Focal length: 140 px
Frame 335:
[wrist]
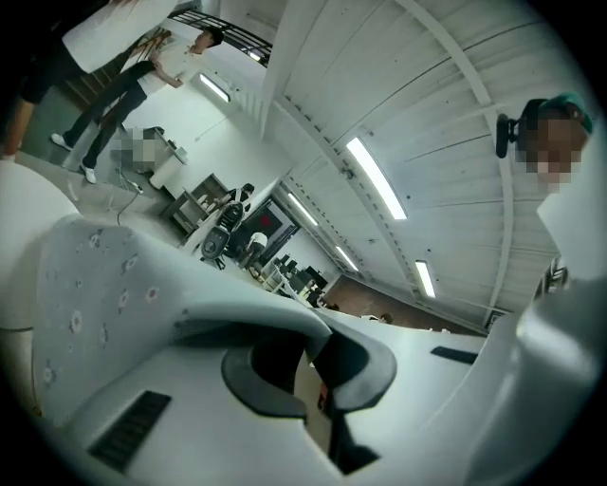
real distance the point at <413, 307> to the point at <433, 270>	1.71 m
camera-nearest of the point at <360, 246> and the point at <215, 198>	the point at <215, 198>
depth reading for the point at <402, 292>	3.76 m
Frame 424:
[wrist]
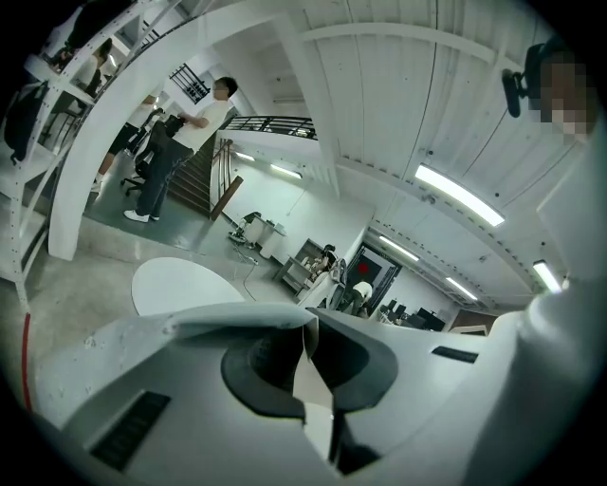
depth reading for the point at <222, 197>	3.07 m
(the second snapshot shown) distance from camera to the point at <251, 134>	3.70 m
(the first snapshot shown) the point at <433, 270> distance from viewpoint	2.36 m
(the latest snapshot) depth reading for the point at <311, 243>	3.42 m
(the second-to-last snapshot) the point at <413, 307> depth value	3.30 m
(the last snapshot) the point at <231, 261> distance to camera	1.92 m
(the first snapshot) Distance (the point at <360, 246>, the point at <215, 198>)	3.92 m
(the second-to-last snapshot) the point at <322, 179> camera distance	2.96 m
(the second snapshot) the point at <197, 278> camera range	0.57 m
